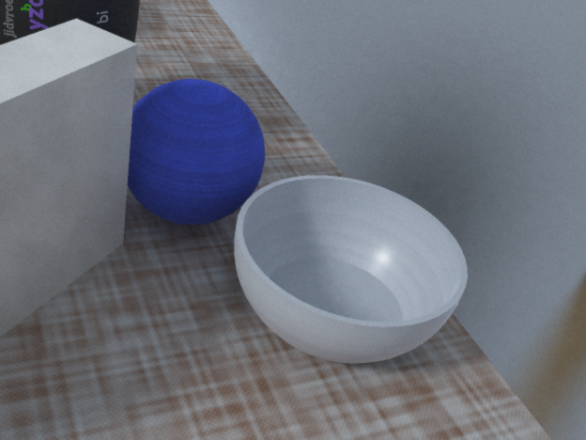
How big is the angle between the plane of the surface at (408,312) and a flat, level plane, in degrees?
46
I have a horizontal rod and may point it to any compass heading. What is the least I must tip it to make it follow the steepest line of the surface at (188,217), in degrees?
59
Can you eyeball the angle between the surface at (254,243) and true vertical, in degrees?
26
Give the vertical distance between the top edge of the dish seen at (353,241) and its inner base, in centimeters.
3.5
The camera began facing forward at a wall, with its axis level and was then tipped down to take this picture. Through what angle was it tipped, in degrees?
35
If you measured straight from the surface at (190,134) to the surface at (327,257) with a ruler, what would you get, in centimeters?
8.8
